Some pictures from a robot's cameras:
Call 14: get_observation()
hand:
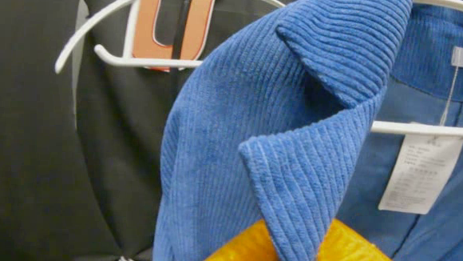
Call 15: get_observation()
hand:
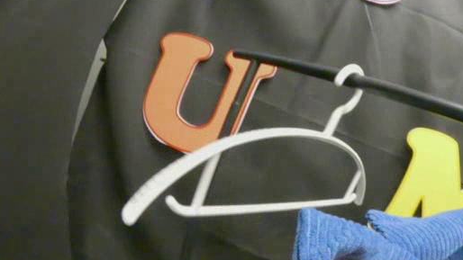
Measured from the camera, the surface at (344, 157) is 54 cm away.
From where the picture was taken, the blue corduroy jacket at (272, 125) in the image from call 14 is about 12 cm away.
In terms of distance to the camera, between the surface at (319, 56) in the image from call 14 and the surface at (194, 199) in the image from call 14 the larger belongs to the surface at (194, 199) in the image from call 14.
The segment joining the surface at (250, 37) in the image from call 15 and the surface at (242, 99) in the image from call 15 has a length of 29 cm.
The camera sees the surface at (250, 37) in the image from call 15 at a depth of 63 cm.
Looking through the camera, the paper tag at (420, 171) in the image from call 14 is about 14 cm away.
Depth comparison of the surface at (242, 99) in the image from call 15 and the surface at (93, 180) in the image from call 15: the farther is the surface at (93, 180) in the image from call 15.
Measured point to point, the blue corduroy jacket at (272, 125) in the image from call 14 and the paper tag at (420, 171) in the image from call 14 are 12 cm apart.
